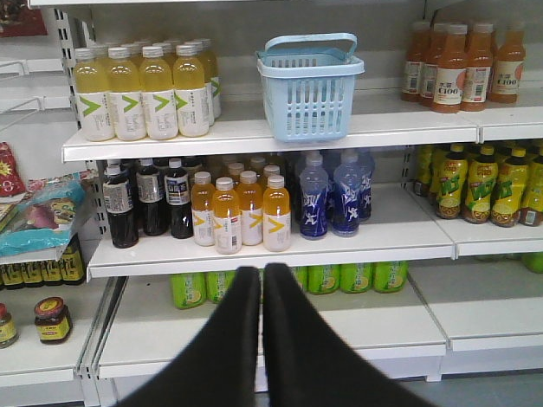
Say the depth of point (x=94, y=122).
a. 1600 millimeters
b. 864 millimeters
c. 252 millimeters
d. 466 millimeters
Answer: b.
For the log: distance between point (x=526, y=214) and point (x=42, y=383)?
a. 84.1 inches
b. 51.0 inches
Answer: b.
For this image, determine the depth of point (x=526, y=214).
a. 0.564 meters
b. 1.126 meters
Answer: b.
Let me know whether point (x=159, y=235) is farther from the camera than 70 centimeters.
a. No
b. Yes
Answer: b.
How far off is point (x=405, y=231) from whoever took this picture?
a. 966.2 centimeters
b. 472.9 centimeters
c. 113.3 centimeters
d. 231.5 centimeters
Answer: c.
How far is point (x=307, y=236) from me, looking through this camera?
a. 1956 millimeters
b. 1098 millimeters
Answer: b.
